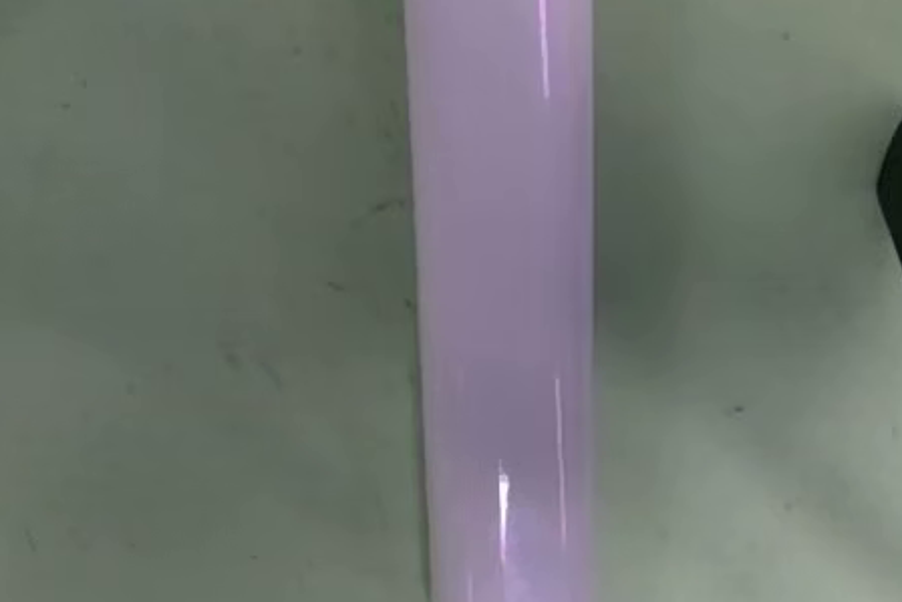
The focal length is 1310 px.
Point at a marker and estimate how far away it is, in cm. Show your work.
Location: (498, 196)
Edges: (414, 207), (593, 200)
Size in pixels = √((593 − 414)² + (207 − 200)²) = 179 px
Real size ≈ 1.5 cm
Depth = focal length × real size ÷ size in pixels = 1310 × 1.5 ÷ 179 = 11.0 cm
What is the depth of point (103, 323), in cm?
12.7
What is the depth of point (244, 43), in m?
0.12
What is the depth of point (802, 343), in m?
0.13
